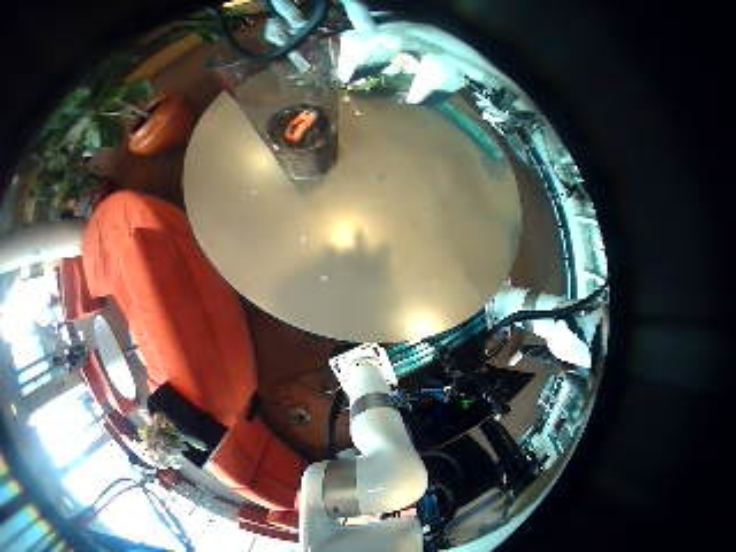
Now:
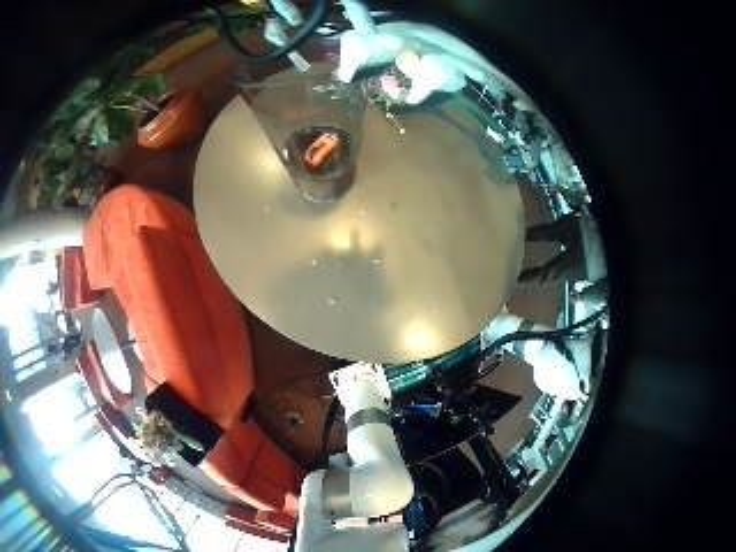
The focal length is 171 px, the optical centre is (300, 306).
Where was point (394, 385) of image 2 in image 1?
[399, 369]
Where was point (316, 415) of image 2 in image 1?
[322, 410]
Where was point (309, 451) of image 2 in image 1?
[317, 448]
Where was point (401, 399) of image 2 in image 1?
[407, 384]
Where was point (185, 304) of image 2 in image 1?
[182, 303]
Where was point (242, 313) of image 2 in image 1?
[243, 313]
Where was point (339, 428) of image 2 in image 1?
[345, 422]
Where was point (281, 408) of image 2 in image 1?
[287, 405]
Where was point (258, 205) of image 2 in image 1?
[246, 191]
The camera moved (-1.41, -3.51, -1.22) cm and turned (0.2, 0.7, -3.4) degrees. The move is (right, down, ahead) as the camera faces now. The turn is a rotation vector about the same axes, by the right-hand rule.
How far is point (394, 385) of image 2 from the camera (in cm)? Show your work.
Same point in image 1: (399, 369)
Lens distortion: too large to triangulate
Depth by eye ~ 41.2 cm
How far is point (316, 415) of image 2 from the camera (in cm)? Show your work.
Same point in image 1: (322, 410)
Lens distortion: too large to triangulate
Depth by eye ~ 121.2 cm
